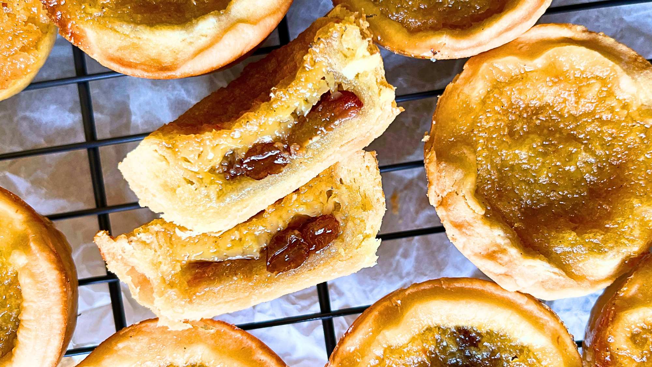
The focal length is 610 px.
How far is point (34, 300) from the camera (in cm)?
16.1
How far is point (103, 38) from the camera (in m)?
0.152
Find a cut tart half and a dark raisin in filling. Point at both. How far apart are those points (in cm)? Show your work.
Cut tart half: pixel (255, 247), depth ≈ 16.3 cm
Dark raisin in filling: pixel (300, 242), depth ≈ 15.8 cm
Gap across the image ≈ 1.2 cm
Depth gap = 16.3 - 15.8 = 0.5 cm
Total distance = √(gap across the image² + depth gap²) = √(1.2² + 0.5²) = 1.3 cm
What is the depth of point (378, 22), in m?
0.161
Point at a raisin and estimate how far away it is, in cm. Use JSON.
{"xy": [286, 251], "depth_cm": 15.8}
